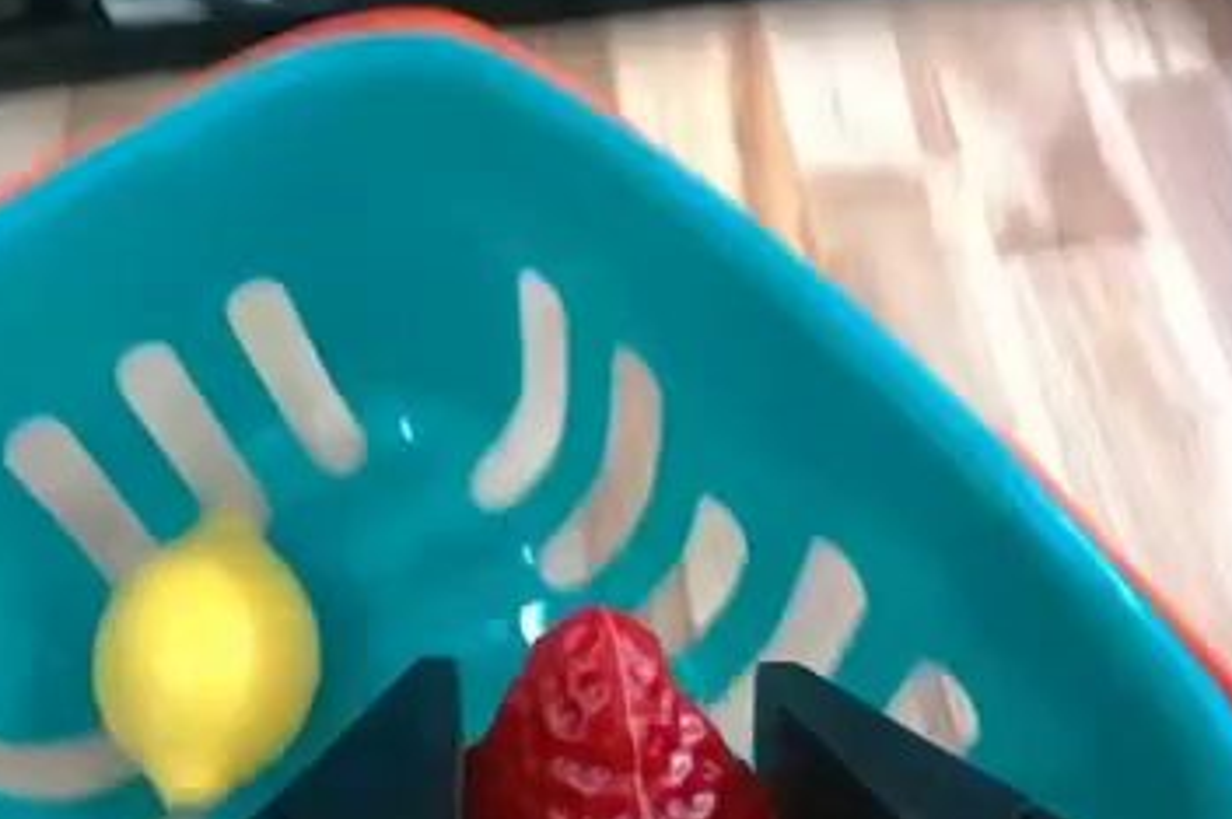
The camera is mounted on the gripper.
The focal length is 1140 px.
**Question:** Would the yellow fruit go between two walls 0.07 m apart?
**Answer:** yes

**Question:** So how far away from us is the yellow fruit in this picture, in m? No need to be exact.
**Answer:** 0.21

